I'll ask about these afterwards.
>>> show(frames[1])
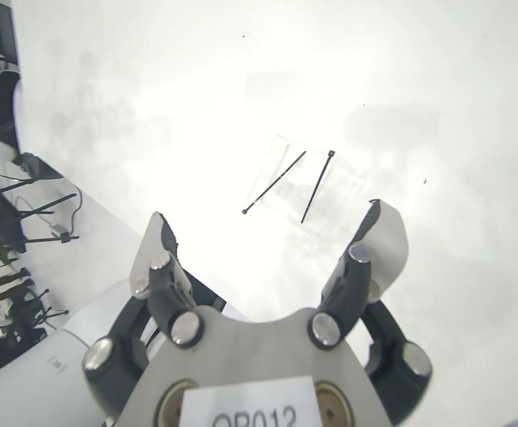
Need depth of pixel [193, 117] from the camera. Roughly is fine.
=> 26 centimeters
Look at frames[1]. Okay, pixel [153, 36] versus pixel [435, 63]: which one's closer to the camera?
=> pixel [435, 63]
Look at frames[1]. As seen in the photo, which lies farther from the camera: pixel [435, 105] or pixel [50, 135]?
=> pixel [50, 135]
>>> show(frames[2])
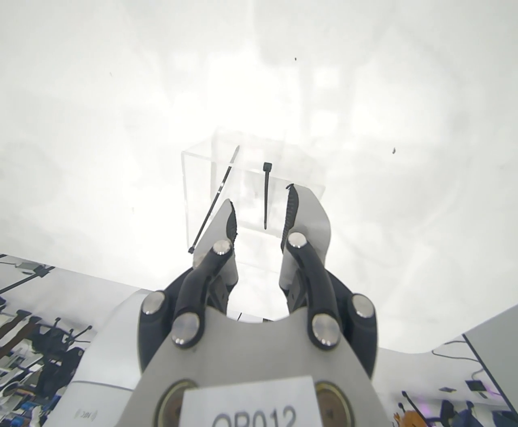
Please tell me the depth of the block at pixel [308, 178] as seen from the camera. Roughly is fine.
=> 15 centimeters
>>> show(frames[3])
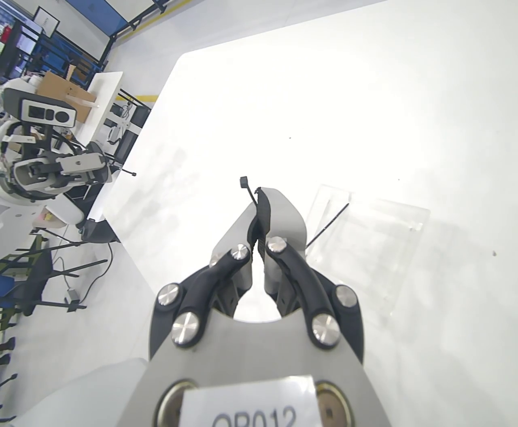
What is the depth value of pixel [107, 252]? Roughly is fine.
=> 197 centimeters
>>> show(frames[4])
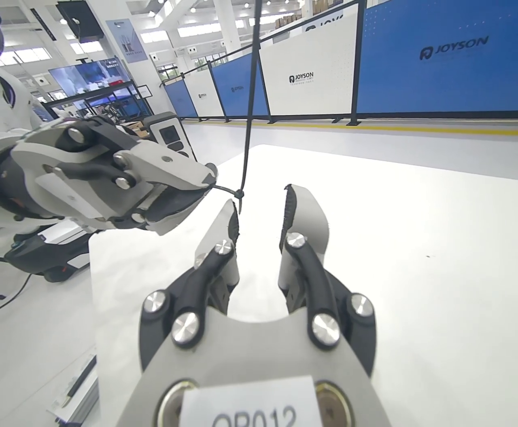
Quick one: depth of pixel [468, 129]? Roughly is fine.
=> 151 centimeters
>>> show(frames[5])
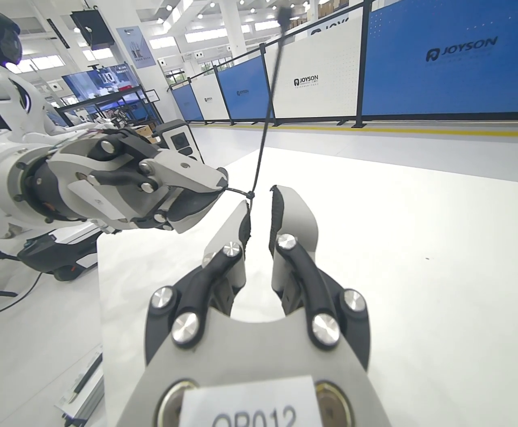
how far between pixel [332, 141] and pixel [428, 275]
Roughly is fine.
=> 206 centimeters
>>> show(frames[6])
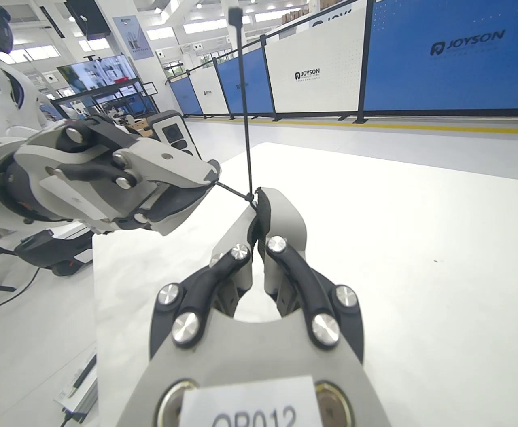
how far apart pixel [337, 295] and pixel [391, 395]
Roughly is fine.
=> 16 centimeters
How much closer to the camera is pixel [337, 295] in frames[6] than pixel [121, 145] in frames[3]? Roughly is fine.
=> 223 centimeters
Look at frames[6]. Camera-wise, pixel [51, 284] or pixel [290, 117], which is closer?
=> pixel [51, 284]
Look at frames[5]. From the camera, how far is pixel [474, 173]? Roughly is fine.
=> 118 centimeters
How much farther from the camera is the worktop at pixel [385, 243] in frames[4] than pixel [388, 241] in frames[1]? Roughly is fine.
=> 18 centimeters
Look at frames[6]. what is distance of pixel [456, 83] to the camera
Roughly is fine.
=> 152 centimeters
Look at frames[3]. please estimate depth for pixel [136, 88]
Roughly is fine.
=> 262 centimeters
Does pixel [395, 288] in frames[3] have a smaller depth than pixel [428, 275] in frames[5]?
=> yes
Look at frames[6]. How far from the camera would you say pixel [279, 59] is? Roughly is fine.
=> 246 centimeters
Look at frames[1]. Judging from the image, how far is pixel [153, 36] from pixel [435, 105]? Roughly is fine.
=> 35 centimeters
